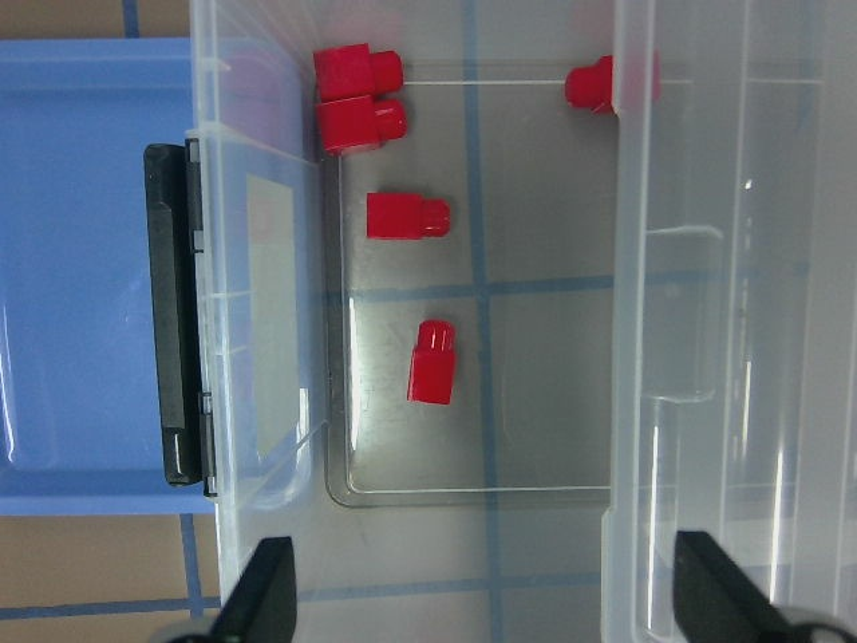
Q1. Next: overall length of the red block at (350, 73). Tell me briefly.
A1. close to 0.057 meters

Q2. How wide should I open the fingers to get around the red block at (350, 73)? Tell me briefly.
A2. 0.033 meters or so.

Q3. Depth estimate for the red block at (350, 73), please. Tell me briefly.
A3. Maybe 0.412 meters.

